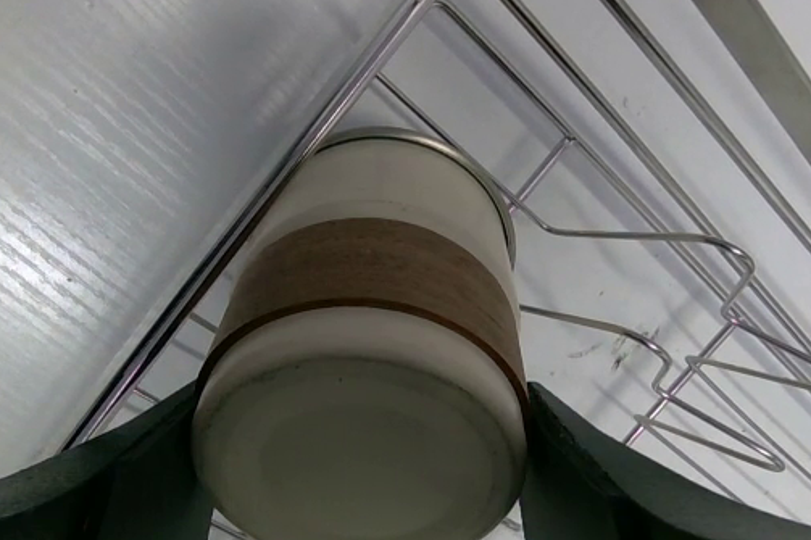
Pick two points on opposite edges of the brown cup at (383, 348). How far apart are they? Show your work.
Physical size ≈ 5.8 cm
Endpoints: (213, 342), (519, 354)
Size in the image = sqrt((519 - 213)^2 + (354 - 342)^2) = 306 px
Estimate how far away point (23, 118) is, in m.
0.181
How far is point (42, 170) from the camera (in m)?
0.187
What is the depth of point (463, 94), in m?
0.213
